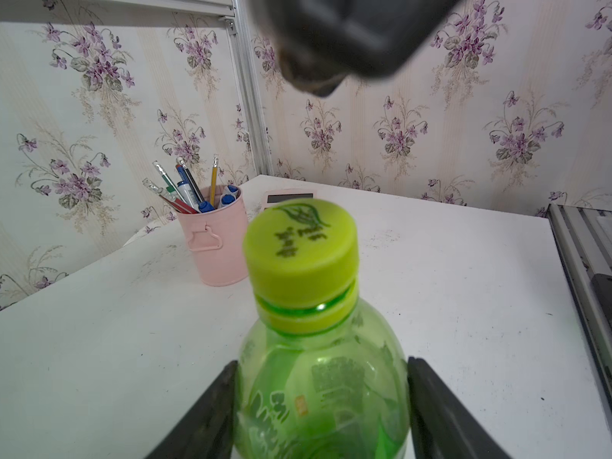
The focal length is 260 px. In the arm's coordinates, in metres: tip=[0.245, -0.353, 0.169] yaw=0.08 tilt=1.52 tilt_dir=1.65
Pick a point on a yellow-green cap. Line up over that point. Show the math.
Yellow-green cap: pixel (301, 251)
Going straight down, the gripper lands at: (328, 372)
Error right in the picture ~ -0.003 m
Error up in the picture ~ -0.006 m, after correcting for the viewing angle (in raw pixels, the point is above the landing spot)
Picture right, in the arm's axes = (cos(yaw), sin(yaw)) = (cos(0.08), sin(0.08)) = (0.997, 0.080)
Picture up, in the arm's axes = (-sin(yaw), cos(yaw)) = (-0.080, 0.997)
Move = error right * picture right + error up * picture up = -0.003 * (0.997, 0.080) + (-0.006) * (-0.080, 0.997) = (-0.003, -0.006) m
Goal = tip + move = (0.245, -0.353) + (-0.003, -0.006) = (0.242, -0.359) m
Distance to move = sqrt((-0.003)**2 + (-0.006)**2) = 0.007 m
Lined up before moving (within 0.02 m)? 0.007 < 0.02, so yes
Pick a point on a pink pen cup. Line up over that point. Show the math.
Pink pen cup: pixel (213, 241)
Going straight down, the gripper lands at: (328, 372)
Error right in the picture ~ -0.160 m
Error up in the picture ~ 0.235 m
Picture right, in the arm's axes = (cos(yaw), sin(yaw)) = (cos(0.08), sin(0.08)) = (0.997, 0.080)
Picture up, in the arm's axes = (-sin(yaw), cos(yaw)) = (-0.080, 0.997)
Move = error right * picture right + error up * picture up = -0.160 * (0.997, 0.080) + 0.235 * (-0.080, 0.997) = (-0.178, 0.221) m
Goal = tip + move = (0.245, -0.353) + (-0.178, 0.221) = (0.067, -0.132) m
Distance to move = sqrt((-0.178)**2 + 0.221**2) = 0.284 m
Lined up before moving (within 0.02 m)? 0.284 >= 0.02, so no
